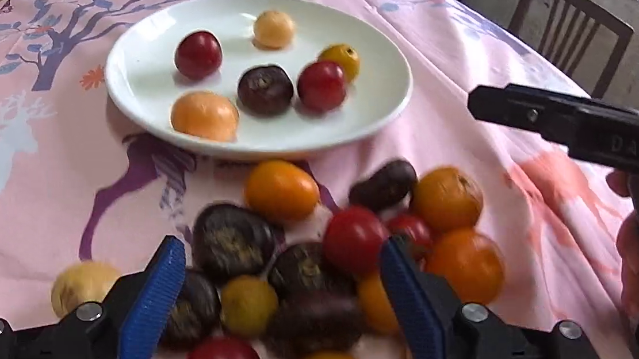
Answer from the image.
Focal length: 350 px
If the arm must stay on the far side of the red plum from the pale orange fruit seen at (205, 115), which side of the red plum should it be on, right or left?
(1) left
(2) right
(2) right
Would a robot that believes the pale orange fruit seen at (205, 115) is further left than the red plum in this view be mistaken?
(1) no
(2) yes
(1) no
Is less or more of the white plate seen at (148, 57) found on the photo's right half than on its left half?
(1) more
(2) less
(2) less
